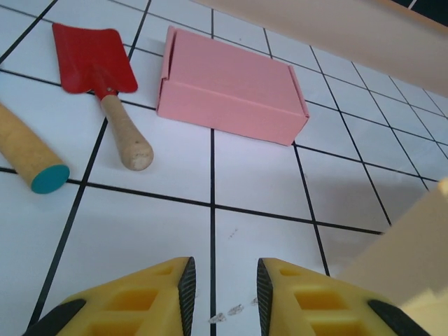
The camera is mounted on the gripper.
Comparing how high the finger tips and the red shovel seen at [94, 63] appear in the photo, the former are lower.
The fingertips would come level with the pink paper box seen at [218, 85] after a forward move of 20.4 cm.
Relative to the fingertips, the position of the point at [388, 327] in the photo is lower.
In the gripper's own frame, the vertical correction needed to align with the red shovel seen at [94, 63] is 4.6 cm up.
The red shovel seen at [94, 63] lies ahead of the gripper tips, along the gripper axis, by 21.5 cm.
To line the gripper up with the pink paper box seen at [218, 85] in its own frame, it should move 0.6 cm to the left and 2.6 cm up.
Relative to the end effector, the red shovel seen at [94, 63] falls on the left.
